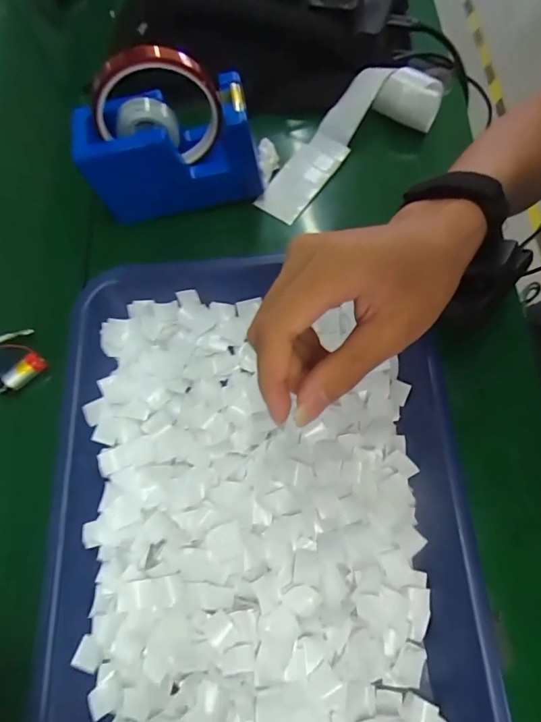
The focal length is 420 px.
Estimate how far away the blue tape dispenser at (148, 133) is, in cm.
30.6
